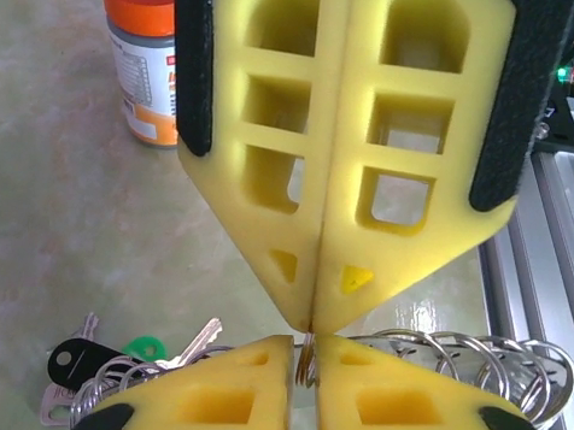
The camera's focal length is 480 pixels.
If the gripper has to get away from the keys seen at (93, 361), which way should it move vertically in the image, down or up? up
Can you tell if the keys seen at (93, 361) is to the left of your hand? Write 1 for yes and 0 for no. 1
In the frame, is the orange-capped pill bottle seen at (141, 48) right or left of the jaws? left
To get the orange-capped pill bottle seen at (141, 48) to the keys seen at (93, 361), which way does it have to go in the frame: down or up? down
